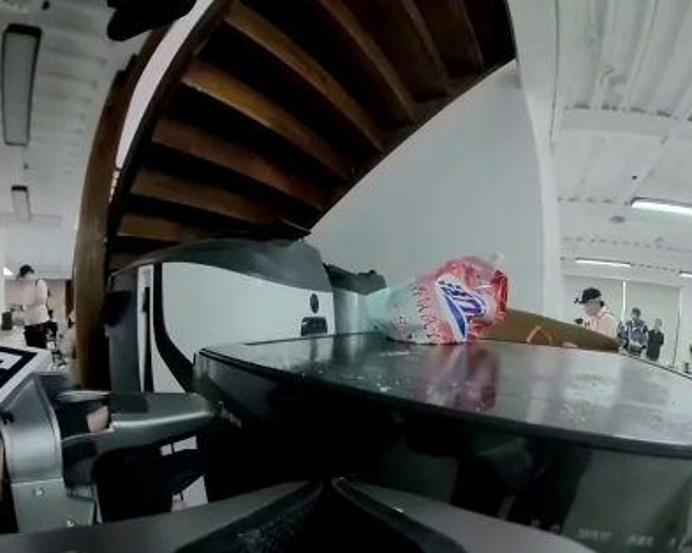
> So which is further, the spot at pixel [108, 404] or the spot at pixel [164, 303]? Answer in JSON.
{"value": "spot at pixel [164, 303]"}
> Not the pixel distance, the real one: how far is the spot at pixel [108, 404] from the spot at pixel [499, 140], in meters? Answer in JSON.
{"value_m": 1.99}
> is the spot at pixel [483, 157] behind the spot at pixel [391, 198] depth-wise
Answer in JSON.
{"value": false}
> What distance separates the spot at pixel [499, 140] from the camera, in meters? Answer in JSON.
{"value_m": 1.51}
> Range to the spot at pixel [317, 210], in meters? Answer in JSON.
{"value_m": 2.00}
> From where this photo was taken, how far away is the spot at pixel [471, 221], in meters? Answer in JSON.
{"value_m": 1.56}
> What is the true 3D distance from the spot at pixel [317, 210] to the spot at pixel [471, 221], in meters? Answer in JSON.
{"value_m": 1.05}
